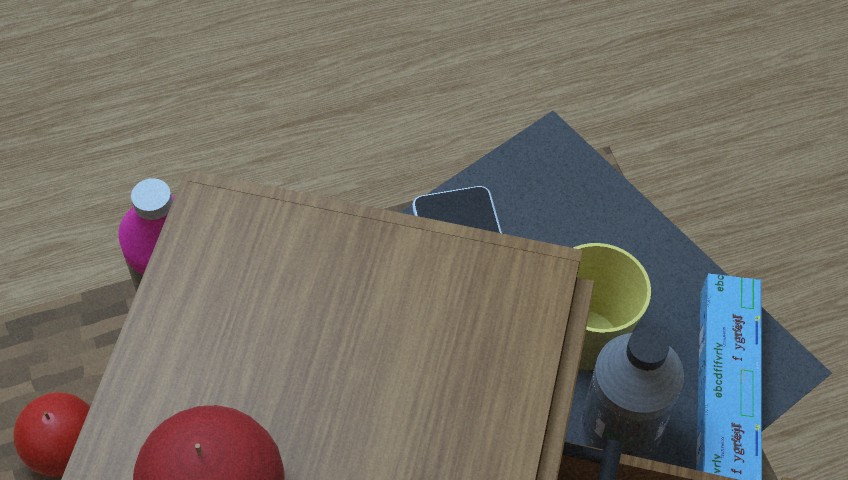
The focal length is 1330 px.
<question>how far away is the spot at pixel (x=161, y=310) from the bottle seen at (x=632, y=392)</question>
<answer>15.2in</answer>
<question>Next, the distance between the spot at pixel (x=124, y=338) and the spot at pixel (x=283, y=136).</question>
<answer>57.5in</answer>
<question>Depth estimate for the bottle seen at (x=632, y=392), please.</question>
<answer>39.4in</answer>
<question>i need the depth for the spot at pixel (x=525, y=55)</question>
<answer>91.0in</answer>
